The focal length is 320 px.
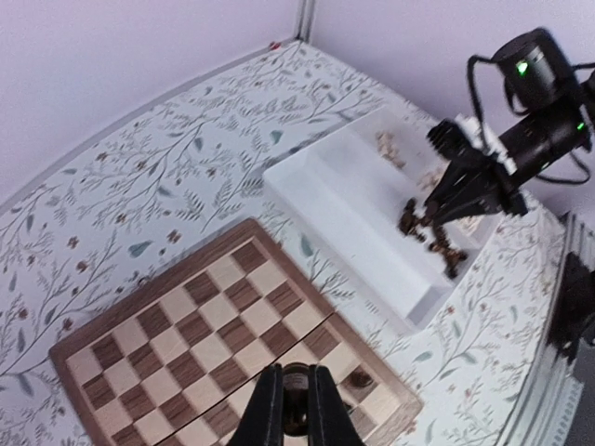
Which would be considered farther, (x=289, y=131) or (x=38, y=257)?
(x=289, y=131)

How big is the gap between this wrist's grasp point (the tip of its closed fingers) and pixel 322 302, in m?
0.23

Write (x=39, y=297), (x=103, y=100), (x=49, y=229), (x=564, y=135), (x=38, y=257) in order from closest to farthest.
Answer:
1. (x=564, y=135)
2. (x=39, y=297)
3. (x=38, y=257)
4. (x=49, y=229)
5. (x=103, y=100)

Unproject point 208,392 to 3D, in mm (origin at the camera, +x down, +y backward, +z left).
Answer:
(163, -259, 80)

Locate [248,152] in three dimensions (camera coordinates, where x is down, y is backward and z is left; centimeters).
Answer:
(-9.5, -44.8, 6.6)

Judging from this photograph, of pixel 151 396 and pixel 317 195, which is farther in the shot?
pixel 317 195

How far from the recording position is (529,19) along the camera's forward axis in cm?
34.8

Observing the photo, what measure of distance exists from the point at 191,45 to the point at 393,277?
0.51 m

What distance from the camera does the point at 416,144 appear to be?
1.604 ft

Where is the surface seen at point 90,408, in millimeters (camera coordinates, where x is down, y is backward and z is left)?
(186, -228, 200)

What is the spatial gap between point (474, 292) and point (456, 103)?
1.242 feet

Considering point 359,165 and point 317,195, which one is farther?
point 359,165

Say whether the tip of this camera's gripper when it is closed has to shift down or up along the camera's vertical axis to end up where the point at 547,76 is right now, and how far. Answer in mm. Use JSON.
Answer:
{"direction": "up", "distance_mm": 179}

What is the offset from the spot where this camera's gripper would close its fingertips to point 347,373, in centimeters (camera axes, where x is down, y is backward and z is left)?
(10.0, -19.0, -5.1)

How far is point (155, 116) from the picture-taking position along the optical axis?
1.540 ft

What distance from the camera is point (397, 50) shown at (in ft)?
1.86

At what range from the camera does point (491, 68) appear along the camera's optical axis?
17.83 inches

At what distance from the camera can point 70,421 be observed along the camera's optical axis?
0.23m

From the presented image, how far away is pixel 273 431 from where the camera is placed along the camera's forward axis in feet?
0.21

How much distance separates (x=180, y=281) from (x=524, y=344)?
453 millimetres

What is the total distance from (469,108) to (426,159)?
0.18m

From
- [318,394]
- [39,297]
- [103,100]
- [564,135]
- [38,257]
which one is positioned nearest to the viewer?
[318,394]

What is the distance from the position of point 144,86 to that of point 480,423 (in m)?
0.71

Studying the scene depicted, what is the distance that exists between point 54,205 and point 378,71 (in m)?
0.67

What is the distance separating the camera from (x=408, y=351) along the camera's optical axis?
325mm

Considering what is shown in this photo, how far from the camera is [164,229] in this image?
369 mm

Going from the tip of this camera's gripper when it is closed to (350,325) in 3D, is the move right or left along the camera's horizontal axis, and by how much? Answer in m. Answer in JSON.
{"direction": "right", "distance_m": 0.056}
